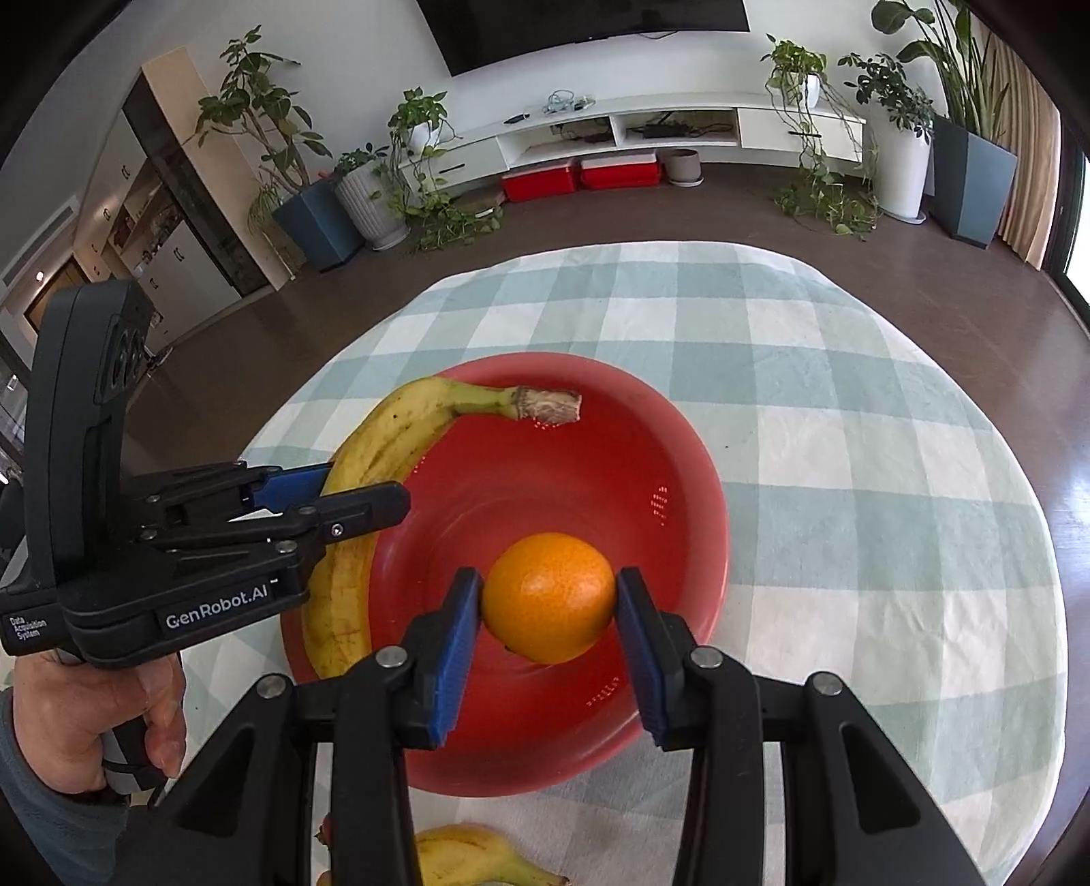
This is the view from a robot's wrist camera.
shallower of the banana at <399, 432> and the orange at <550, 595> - The orange
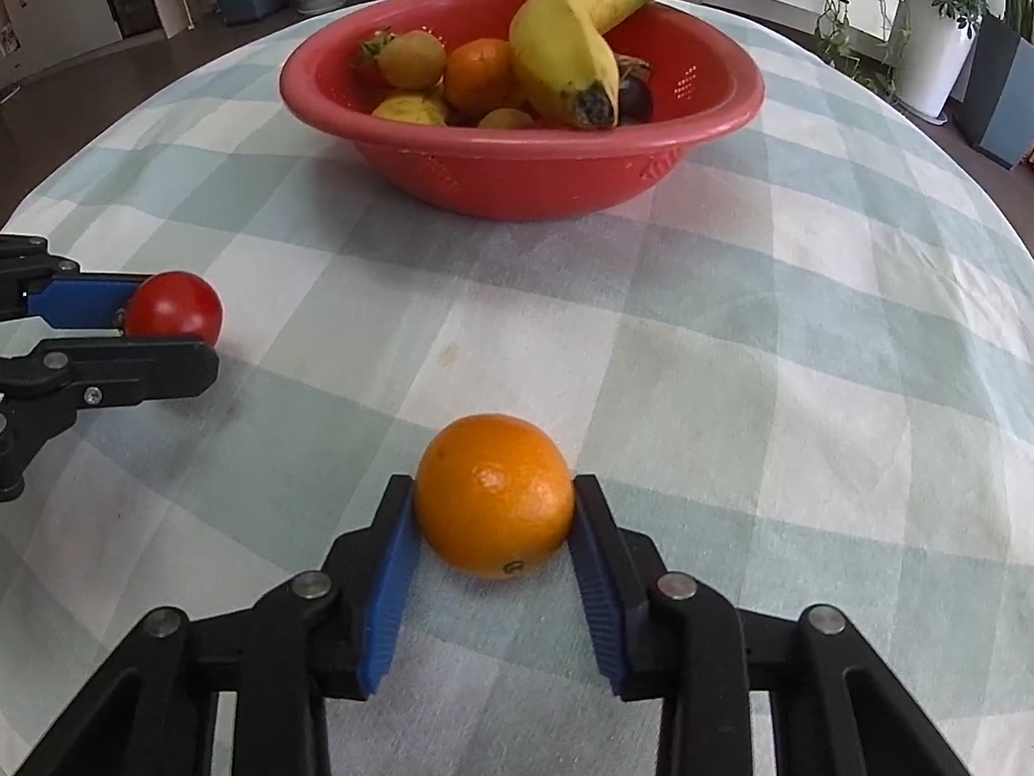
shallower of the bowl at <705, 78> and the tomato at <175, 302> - The tomato
